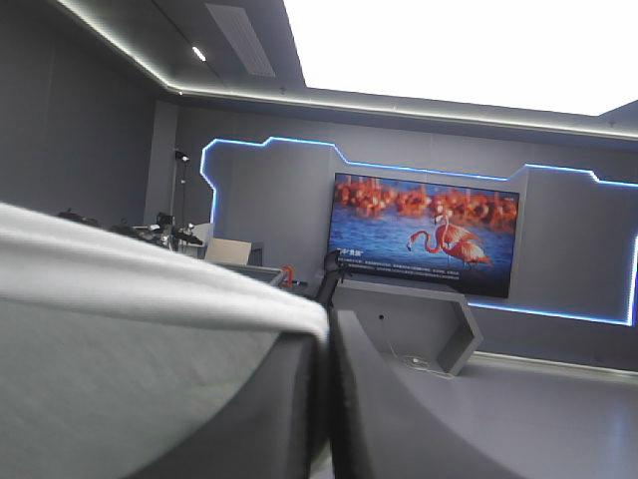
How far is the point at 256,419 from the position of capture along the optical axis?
0.242 feet

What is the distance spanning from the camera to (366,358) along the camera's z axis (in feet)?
0.311

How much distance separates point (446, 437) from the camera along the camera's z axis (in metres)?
0.069

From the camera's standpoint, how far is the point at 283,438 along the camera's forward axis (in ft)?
0.225

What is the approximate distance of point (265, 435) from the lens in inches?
2.72

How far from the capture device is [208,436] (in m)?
0.069

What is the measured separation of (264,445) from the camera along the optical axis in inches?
2.61

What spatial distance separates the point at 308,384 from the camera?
0.279ft
